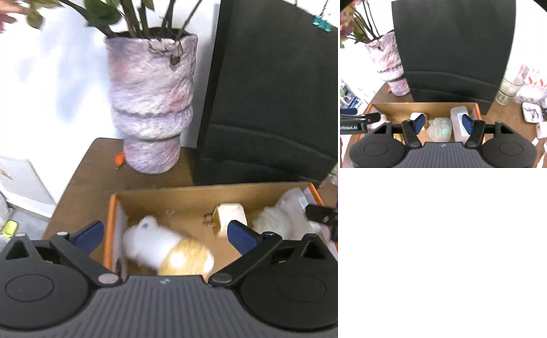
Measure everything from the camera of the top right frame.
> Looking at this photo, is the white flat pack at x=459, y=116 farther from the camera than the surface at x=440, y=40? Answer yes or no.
yes
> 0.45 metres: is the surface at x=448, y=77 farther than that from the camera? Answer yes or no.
no
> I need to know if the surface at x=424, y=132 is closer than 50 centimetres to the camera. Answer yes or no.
yes
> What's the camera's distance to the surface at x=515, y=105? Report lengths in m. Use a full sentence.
The range from the camera to the surface at x=515, y=105 is 0.285 metres.
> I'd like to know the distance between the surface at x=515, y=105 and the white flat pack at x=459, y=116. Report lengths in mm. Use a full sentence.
In the real scene, the surface at x=515, y=105 and the white flat pack at x=459, y=116 are separated by 244 millimetres, point to point.
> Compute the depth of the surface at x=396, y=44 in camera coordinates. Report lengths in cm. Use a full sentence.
The surface at x=396, y=44 appears at a camera distance of 22.7 centimetres.
